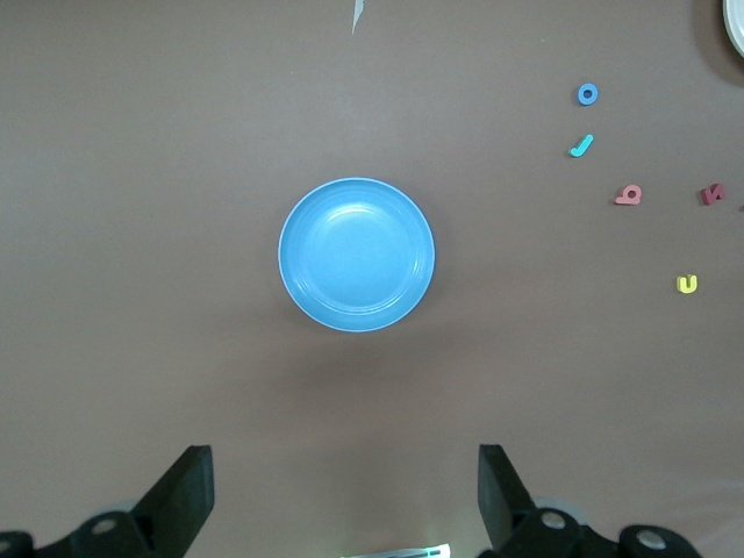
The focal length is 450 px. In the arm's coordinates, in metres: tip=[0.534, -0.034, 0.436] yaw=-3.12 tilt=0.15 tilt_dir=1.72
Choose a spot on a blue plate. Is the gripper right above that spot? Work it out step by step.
Blue plate: at (357, 252)
Going straight down, the gripper lands at: (360, 255)
Offset right in the picture: about -0.005 m
Offset up in the picture: about 0.002 m
Picture right, in the arm's axes = (cos(yaw), sin(yaw)) = (cos(-3.12), sin(-3.12)) = (-1.000, -0.022)
Picture up, in the arm's axes = (-sin(yaw), cos(yaw)) = (0.022, -1.000)
Move = offset right * picture right + offset up * picture up = -0.005 * (-1.000, -0.022) + 0.002 * (0.022, -1.000) = (0.005, -0.002) m
Target = tip + move = (0.534, -0.034) + (0.005, -0.002) = (0.539, -0.036) m
Distance to move = sqrt(0.005^2 + (-0.002)^2) = 0.005 m
Lined up (within 0.02 m)? 0.005 < 0.02, so yes
